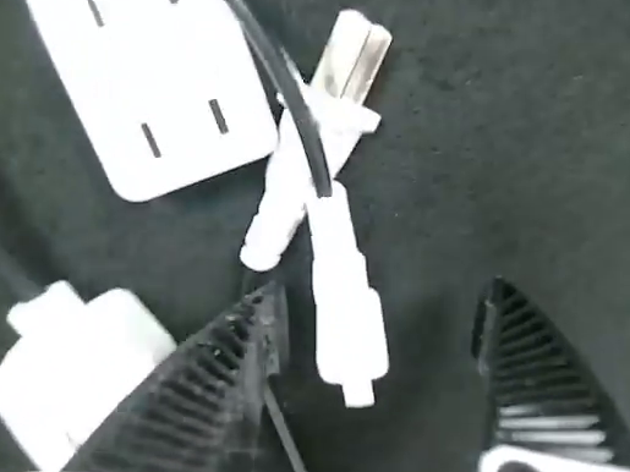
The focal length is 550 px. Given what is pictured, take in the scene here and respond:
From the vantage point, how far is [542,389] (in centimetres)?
9.2

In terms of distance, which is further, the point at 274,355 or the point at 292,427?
the point at 292,427

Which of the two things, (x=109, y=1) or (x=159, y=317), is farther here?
(x=159, y=317)

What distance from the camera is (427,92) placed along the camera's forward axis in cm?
13.1

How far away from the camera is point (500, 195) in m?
0.143

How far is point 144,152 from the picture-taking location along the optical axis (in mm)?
107

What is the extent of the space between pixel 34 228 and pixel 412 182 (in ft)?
0.283

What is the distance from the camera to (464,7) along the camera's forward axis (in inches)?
4.98

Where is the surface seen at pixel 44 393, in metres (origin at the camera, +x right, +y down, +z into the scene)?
(-0.054, 0.032, 0.115)

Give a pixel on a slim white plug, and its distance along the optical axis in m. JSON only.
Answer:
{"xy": [350, 308], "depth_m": 0.120}

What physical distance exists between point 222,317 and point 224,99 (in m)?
0.043

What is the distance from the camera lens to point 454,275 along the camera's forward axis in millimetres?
147

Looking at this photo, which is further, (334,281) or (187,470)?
(334,281)

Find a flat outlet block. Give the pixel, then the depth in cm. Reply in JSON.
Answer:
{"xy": [153, 58], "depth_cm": 10.1}

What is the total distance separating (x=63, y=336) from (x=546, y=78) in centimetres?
12.6

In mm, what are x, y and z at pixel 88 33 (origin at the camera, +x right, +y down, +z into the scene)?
(-39, -35, 98)

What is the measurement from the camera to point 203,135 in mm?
108

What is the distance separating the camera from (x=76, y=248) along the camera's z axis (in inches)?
4.92

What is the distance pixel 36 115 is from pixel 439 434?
133 mm
